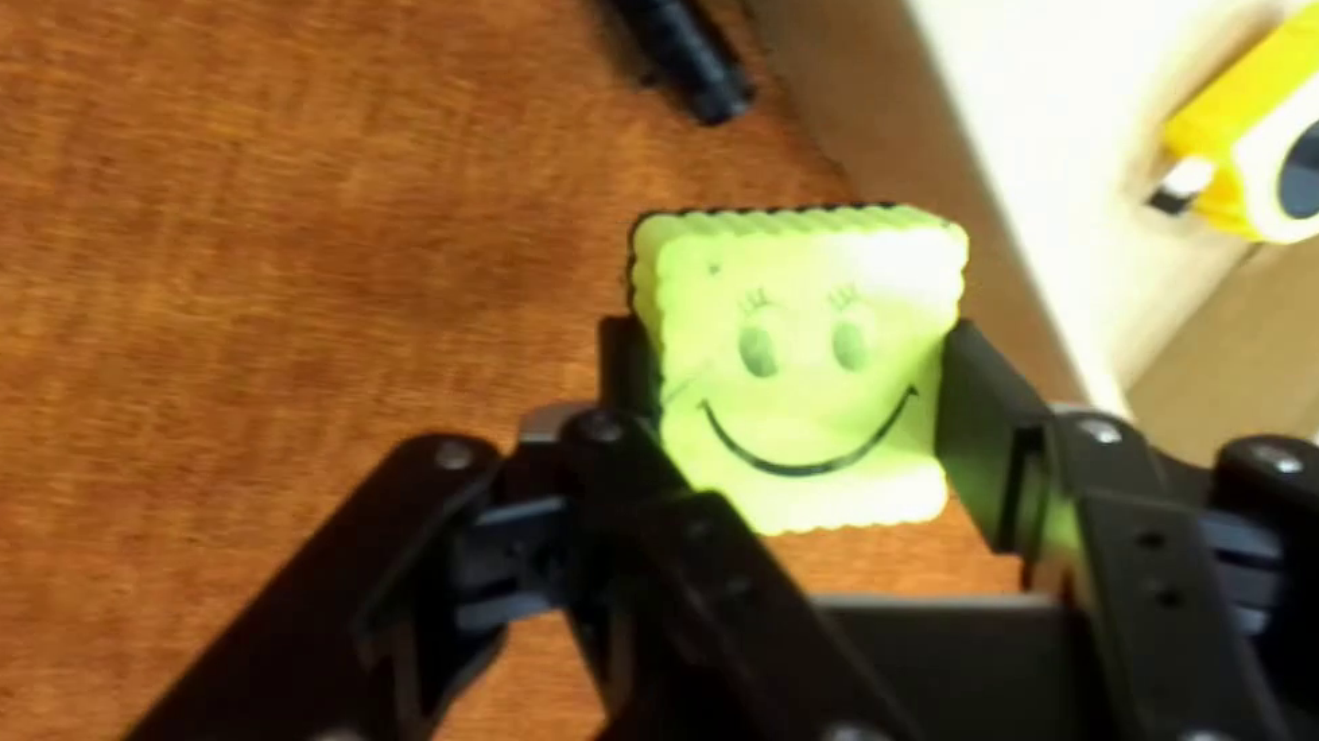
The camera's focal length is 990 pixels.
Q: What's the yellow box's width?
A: 4.5cm
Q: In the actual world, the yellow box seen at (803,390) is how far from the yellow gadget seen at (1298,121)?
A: 20.5cm
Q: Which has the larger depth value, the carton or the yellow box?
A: the carton
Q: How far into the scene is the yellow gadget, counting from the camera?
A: 26.8cm
